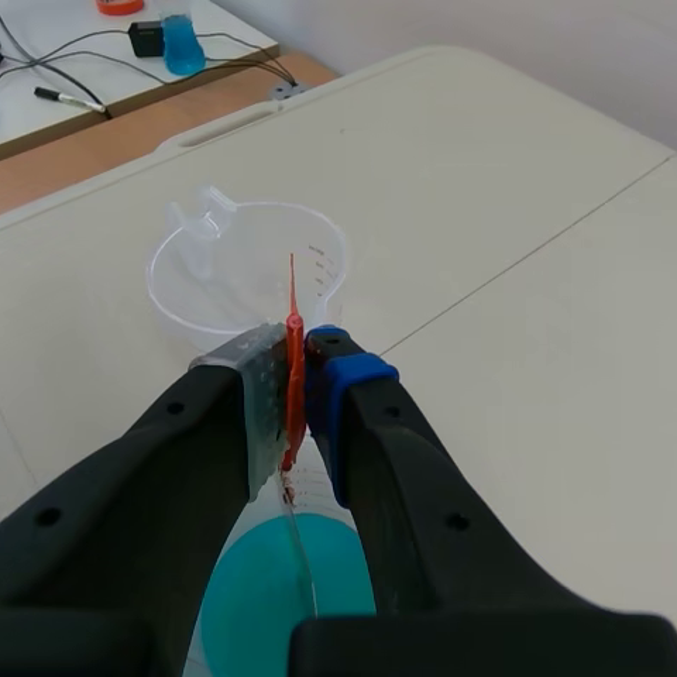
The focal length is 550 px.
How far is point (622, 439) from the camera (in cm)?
30.1
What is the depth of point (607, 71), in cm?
61.3
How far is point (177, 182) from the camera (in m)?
0.432
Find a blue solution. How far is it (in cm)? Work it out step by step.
Location: (184, 55)
Endpoints: (163, 52), (196, 38)
Apparent size = √((196 - 163)² + (52 - 38)²) = 36 px
Physical size ≈ 6.2 cm
Depth = focal length · physical size / apparent size = 550 · 6.2 / 36 = 94.7 cm
